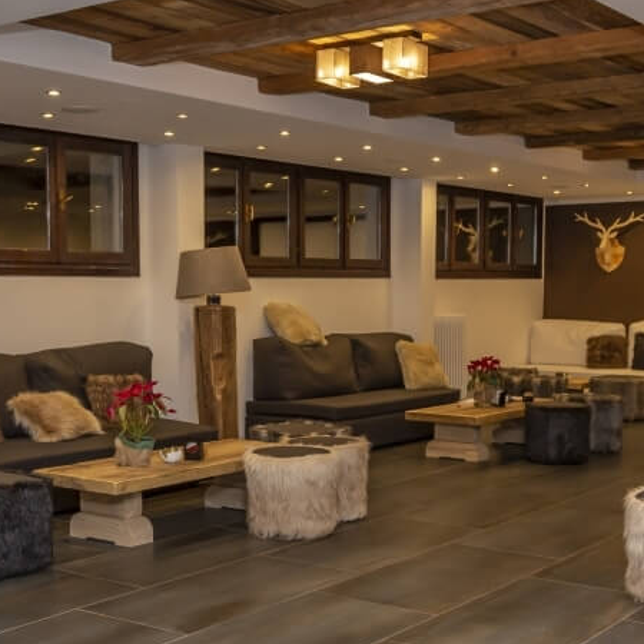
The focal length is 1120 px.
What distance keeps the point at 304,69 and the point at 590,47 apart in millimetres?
1689

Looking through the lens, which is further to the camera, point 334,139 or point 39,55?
point 334,139

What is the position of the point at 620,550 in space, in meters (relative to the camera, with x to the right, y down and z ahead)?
(1.49, 1.14, 5.57)

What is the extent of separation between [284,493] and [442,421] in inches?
114

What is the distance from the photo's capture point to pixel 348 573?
16.7 feet

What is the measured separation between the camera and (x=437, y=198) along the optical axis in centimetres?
1180

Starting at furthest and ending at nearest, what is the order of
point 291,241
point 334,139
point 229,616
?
point 291,241 > point 334,139 > point 229,616

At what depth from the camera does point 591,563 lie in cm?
531

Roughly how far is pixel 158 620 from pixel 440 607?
1.16 m

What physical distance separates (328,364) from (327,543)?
148 inches

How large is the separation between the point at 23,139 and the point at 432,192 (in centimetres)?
489

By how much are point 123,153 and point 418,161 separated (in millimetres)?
2710

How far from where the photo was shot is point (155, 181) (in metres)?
8.30

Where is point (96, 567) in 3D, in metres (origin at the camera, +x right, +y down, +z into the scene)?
(-1.06, 1.15, 5.14)

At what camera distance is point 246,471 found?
582 cm

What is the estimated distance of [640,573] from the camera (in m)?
4.61

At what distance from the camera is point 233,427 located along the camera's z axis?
807 cm

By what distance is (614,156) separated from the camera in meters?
10.7

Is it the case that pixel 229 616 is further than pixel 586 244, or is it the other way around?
pixel 586 244

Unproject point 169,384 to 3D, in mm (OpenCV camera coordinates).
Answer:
(-1128, 461, 8208)

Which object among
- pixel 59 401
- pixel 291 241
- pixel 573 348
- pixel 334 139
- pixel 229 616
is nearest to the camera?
pixel 229 616

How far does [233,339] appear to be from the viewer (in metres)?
8.04
